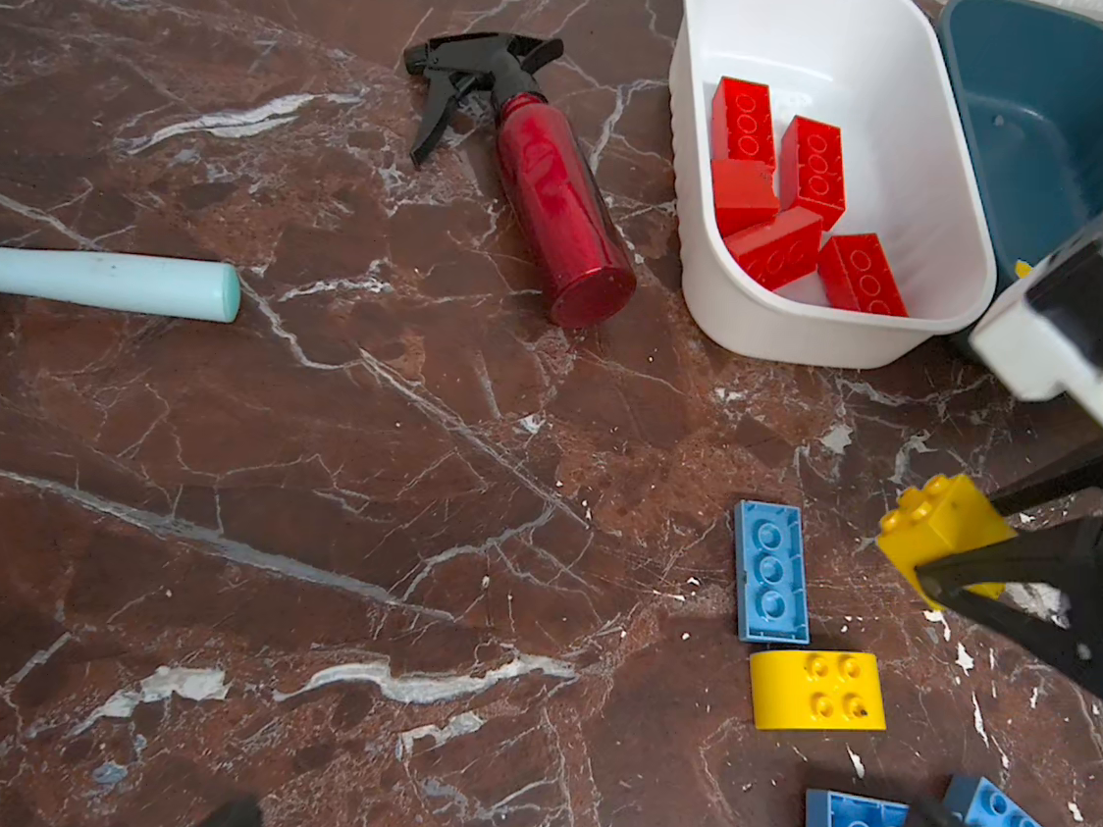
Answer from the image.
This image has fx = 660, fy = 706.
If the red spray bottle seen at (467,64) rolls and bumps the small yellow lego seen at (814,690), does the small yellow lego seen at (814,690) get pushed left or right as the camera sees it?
right
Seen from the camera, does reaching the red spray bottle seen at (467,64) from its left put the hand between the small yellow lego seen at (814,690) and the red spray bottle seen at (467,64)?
no
